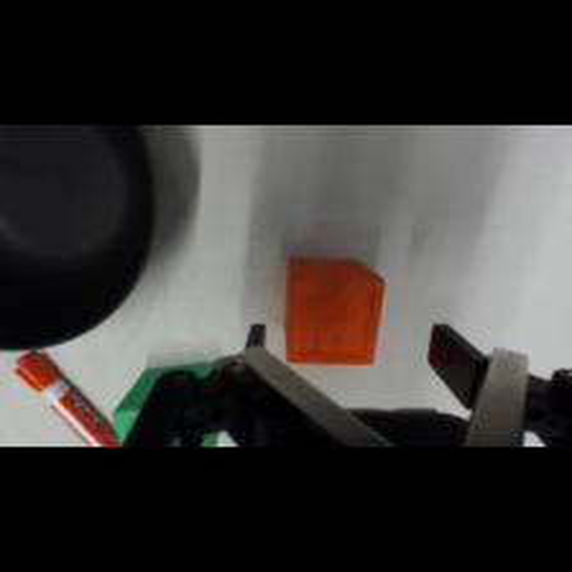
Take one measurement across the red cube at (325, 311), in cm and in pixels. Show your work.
Physical size ≈ 5.3 cm
Edge pixels: (287, 310), (379, 314)
Size in the image = √((379 − 287)² + (314 − 310)²) = 92 px
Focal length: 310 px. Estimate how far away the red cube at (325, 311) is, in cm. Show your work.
Depth = focal length × physical size ÷ size in the image = 310 × 5.3 ÷ 92 = 17.9 cm
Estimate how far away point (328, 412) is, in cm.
7.9
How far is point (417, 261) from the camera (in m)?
0.223
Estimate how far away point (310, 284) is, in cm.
17.0
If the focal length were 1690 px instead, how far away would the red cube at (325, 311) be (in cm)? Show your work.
Depth = focal length × physical size ÷ size in the image = 1690 × 5.3 ÷ 92 = 97.4 cm
